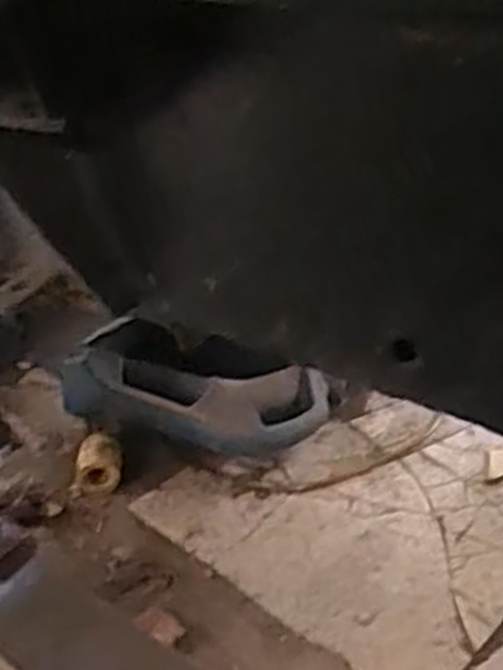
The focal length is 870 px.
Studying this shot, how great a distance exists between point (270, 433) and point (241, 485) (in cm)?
6.8

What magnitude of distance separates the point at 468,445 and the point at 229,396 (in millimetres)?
288

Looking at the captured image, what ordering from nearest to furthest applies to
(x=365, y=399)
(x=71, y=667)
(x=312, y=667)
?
(x=71, y=667) < (x=312, y=667) < (x=365, y=399)

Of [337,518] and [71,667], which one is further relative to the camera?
[337,518]

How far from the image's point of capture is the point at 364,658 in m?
0.80

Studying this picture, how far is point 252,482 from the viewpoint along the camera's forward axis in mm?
1006

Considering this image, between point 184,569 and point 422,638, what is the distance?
242 millimetres

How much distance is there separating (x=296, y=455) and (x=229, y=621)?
237 mm

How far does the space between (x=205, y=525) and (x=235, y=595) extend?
10.1cm

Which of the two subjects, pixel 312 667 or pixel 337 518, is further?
pixel 337 518

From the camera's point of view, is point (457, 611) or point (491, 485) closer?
point (457, 611)

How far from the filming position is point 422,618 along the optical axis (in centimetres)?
82.8

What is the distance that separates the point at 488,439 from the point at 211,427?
0.33 metres

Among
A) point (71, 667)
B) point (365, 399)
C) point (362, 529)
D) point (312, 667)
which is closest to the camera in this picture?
point (71, 667)

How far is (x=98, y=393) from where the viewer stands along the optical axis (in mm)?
1048

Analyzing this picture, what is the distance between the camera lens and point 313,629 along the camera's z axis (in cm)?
83.1

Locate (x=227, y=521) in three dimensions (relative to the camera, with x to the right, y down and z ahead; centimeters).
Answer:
(-2.3, 19.5, 95.7)

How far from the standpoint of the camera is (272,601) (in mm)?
862

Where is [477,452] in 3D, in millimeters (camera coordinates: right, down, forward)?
(263, 137, 1015)

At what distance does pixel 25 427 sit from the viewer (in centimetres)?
110.1

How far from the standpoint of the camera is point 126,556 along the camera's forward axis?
924 mm

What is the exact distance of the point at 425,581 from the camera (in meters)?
0.86

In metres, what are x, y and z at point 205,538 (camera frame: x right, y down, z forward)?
(-0.045, 0.208, 0.932)
